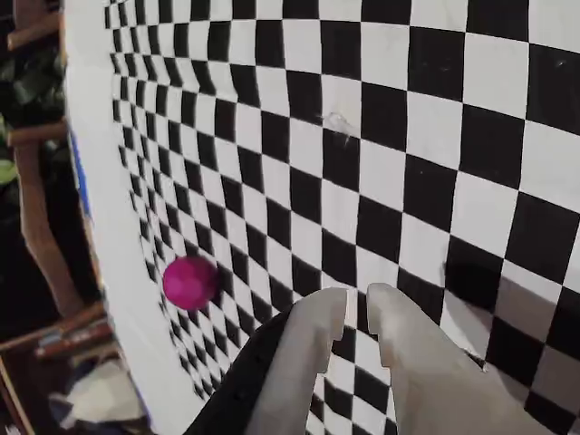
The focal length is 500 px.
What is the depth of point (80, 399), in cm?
112.7
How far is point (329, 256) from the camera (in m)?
0.197
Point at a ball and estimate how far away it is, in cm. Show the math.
Location: (188, 280)
Edges: (190, 256), (190, 311)
Apparent size = 311 - 256 = 55 px
Actual size ≈ 3.3 cm
Depth = focal length * actual size / apparent size = 500 * 3.3 / 55 = 30.0 cm
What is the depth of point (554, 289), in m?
0.122
